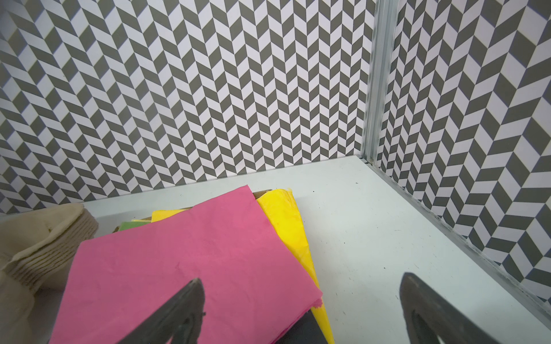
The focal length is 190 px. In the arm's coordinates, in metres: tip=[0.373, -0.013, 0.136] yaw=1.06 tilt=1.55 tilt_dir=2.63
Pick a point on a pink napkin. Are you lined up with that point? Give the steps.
Pink napkin: pixel (194, 261)
Going straight down, the gripper lands: below the picture
Offset right in the picture ≈ -0.107 m
Offset up in the picture ≈ 0.083 m
Picture right, in the arm's axes = (cos(yaw), sin(yaw)) = (cos(1.06), sin(1.06)) = (0.489, 0.872)
Picture up, in the arm's axes = (-sin(yaw), cos(yaw)) = (-0.872, 0.489)
Move = offset right · picture right + offset up · picture up = -0.107 · (0.489, 0.872) + 0.083 · (-0.872, 0.489) = (-0.125, -0.053) m
New position = tip + move = (0.373, -0.013) + (-0.125, -0.053) = (0.248, -0.066) m
Distance to move = √((-0.125)² + (-0.053)²) = 0.136 m
Lined up (within 0.02 m)? 0.136 ≥ 0.02, so no
